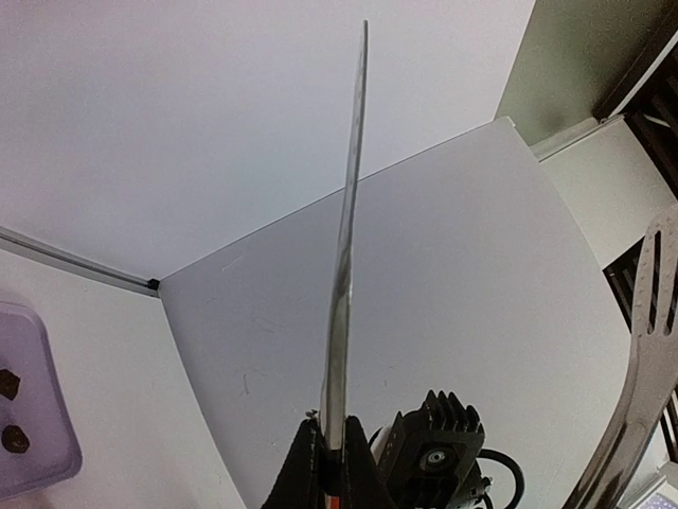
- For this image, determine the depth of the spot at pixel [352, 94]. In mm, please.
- approximately 526 mm
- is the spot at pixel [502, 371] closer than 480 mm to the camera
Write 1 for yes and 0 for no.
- 0
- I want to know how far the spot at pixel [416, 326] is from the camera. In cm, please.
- approximately 72.6 cm
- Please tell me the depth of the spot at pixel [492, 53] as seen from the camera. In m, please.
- approximately 0.565 m
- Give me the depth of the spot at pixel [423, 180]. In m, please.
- approximately 0.813 m
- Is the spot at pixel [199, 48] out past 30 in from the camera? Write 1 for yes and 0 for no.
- 0
